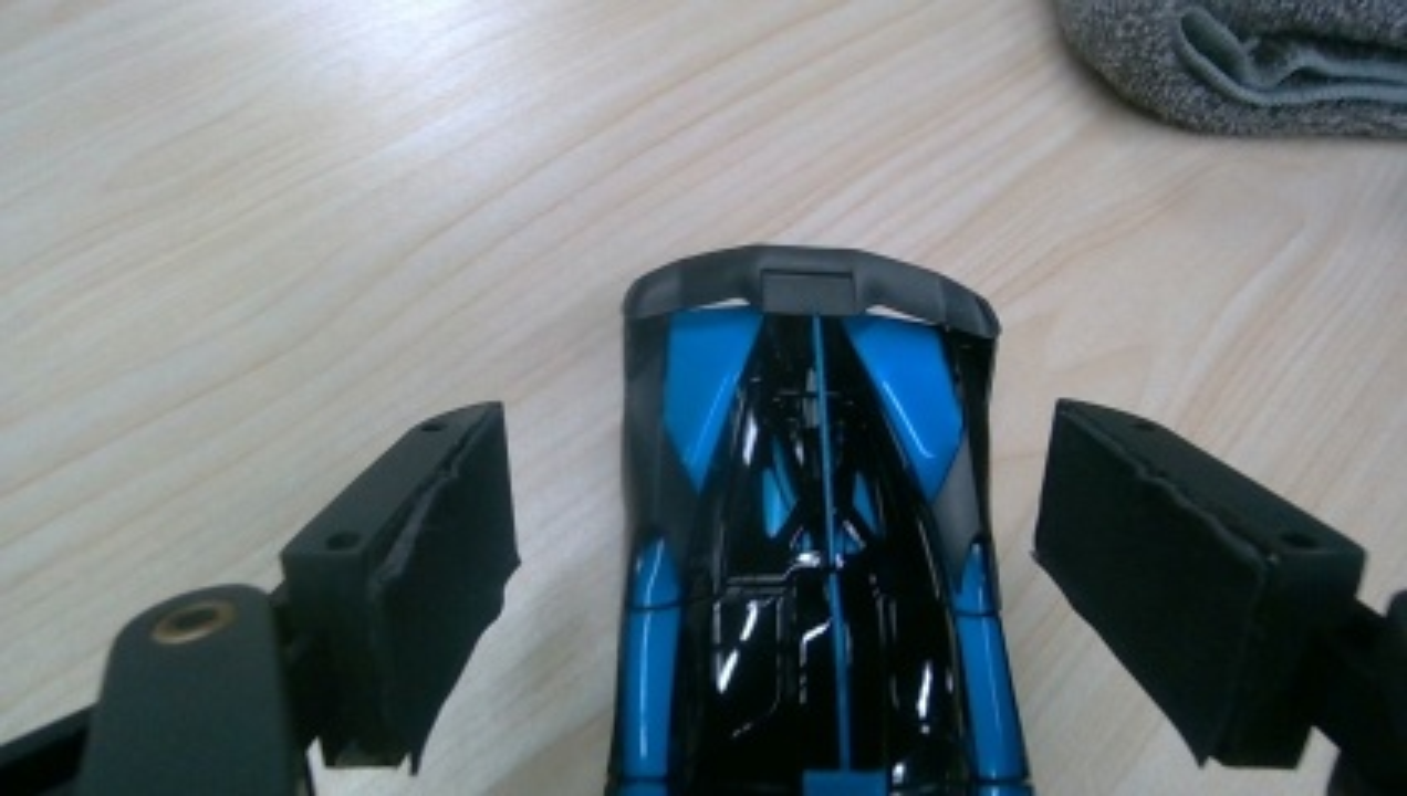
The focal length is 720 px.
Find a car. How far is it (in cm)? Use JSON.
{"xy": [814, 678], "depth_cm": 9.7}
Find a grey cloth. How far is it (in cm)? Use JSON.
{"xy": [1242, 67], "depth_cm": 19.3}
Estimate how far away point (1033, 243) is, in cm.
18.5
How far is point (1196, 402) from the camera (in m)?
0.169
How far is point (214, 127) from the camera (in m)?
0.176
